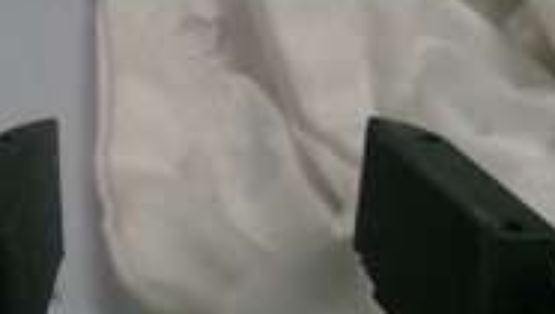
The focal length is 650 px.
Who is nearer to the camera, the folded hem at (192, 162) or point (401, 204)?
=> point (401, 204)
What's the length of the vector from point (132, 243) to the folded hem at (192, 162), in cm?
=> 2.9 centimetres
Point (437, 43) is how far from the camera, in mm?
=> 163 millimetres
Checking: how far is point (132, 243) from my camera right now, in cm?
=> 13.5 centimetres
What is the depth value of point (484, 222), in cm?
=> 7.5 centimetres
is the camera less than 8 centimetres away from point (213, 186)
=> no
